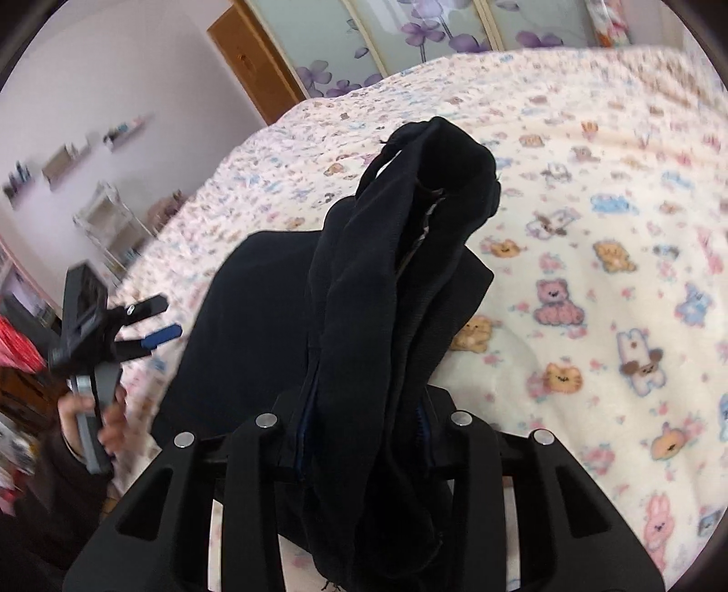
<question>what is distance of pixel (194, 168) to the camera
(Unit: meters)</question>
<answer>2.183 m</answer>
<question>Say the depth of pixel (262, 375). (Unit: meters)</question>
<answer>0.197 m</answer>
<question>What's the as-the-crow-flies distance from pixel (194, 168) to pixel (230, 348)? (Unit: meters)</question>
<answer>2.836 m</answer>
